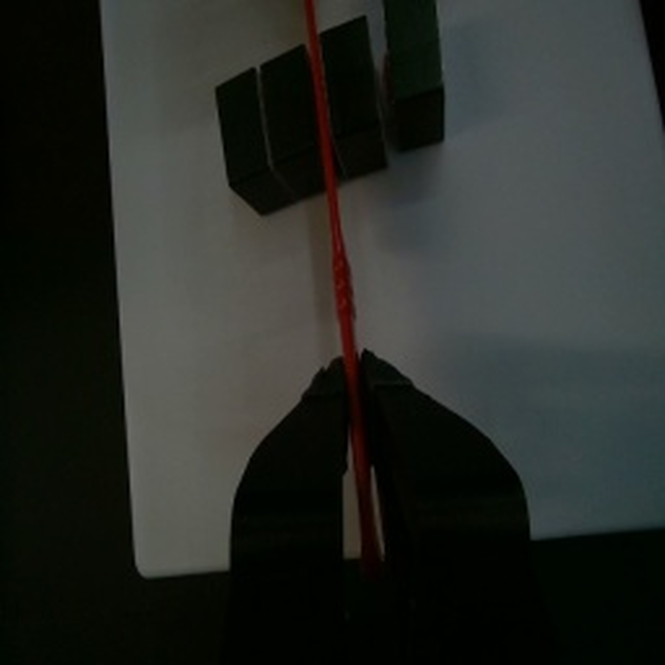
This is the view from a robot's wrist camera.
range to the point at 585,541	16.1 centimetres
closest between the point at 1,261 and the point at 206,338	the point at 206,338
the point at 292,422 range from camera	9.5 centimetres
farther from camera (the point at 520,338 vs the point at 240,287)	the point at 240,287
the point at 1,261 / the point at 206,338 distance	15.1 centimetres
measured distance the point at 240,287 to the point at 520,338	13.2 centimetres
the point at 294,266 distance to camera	19.7 centimetres
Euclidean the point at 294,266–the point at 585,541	15.2 centimetres
